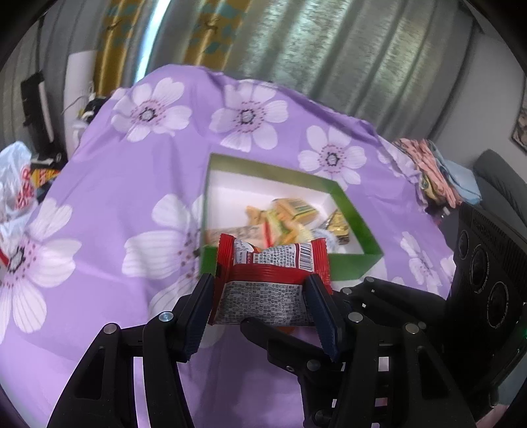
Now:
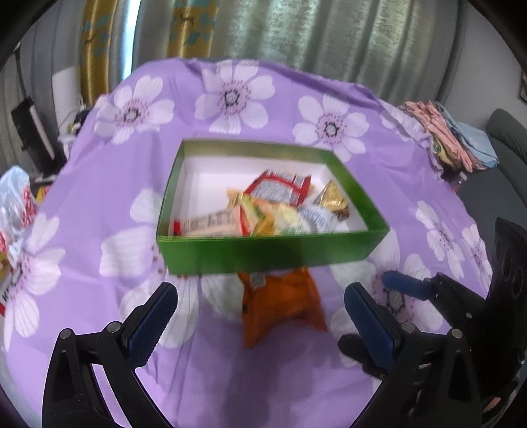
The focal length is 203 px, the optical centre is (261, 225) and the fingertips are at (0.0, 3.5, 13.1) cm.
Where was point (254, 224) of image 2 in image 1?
[277, 237]
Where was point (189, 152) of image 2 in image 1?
[214, 165]
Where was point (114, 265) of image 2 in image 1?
[141, 265]
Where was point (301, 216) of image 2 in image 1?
[314, 236]
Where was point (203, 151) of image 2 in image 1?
[225, 167]
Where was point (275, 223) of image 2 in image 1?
[296, 237]
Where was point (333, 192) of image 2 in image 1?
[339, 219]
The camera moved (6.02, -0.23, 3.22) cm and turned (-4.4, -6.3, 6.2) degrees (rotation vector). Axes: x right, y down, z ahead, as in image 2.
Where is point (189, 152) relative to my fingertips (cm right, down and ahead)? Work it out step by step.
Match in image 1: (214, 165)
Lens distortion: too large to triangulate
Estimated depth ≈ 30.1 cm
Right of the camera ≈ -11.8 cm
Down from the camera ≈ -11.9 cm
From the fingertips = (right, down, depth) - fingertips = (-11.8, -11.9, 30.1) - (0.0, 3.5, 13.1) = (-11.8, -15.4, 17.0) cm
Between the fingers? no
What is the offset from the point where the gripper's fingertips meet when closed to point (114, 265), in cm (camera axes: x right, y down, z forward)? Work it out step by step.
Match in image 1: (141, 265)
Lens distortion: too large to triangulate
Estimated depth ≈ 19.1 cm
Right of the camera ≈ -17.5 cm
Down from the camera ≈ 4.8 cm
From the fingertips = (right, down, depth) - fingertips = (-17.5, 4.8, 19.1) - (0.0, 3.5, 13.1) = (-17.5, 1.3, 6.0) cm
Between the fingers? no
